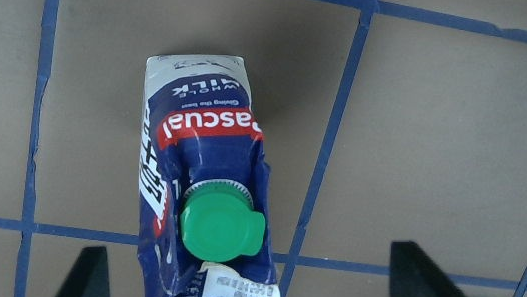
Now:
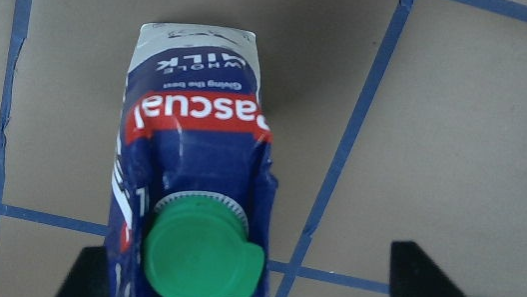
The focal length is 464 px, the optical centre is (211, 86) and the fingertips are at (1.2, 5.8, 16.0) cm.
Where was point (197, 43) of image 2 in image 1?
[199, 72]
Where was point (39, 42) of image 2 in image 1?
[61, 79]
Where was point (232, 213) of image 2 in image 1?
[240, 192]
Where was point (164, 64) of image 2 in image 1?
[177, 90]
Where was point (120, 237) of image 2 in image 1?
[153, 226]
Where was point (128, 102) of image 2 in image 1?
[153, 121]
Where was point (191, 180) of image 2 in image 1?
[208, 172]
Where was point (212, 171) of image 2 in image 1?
[223, 164]
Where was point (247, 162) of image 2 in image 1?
[247, 156]
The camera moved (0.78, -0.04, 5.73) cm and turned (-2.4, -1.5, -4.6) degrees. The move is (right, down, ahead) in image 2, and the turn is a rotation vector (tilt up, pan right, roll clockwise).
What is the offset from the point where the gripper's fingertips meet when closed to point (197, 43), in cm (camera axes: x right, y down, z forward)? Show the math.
Match in image 1: (199, 72)
Lens distortion: small, but the parallax is too slight for a reliable depth
Depth ≈ 20.3 cm
Right of the camera = (x - centre x) × depth / focal length = (197 - 211) × 20.3 / 464 = -0.6 cm
Down from the camera = (y - centre y) × depth / focal length = (43 - 86) × 20.3 / 464 = -1.9 cm
Offset = (right, down, depth) - fingertips = (-0.6, -1.9, 20.3) - (1.2, 5.8, 16.0) = (-1.8, -7.7, 4.3) cm
Would the fingertips close on that exact spot? no
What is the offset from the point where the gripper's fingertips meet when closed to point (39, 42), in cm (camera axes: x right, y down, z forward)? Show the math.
Match in image 1: (61, 79)
Lens distortion: small
Corrected for the turn = (61, 79) rotated by (2.4, 1.5, 4.6) degrees = (76, 48)
Parallax in x = 76 - 39 = 37 px
Pixels from centre = 76 - 211 = -135 px
Depth = (focal length × move right - pixels from centre × move ahead) / parallax = (464 × 0.78 - (-135) × 5.73) / 37 = (361.92 - (-773.55)) / 37 = 1135.47 / 37 = 30.7 cm
Right of the camera = (x - centre x) × depth / focal length = (39 - 211) × 30.7 / 464 = -11.4 cm
Down from the camera = (y - centre y) × depth / focal length = (42 - 86) × 30.7 / 464 = -2.9 cm
Offset = (right, down, depth) - fingertips = (-11.4, -2.9, 30.7) - (1.2, 5.8, 16.0) = (-12.6, -8.7, 14.7) cm
Would the fingertips close on that exact spot? no
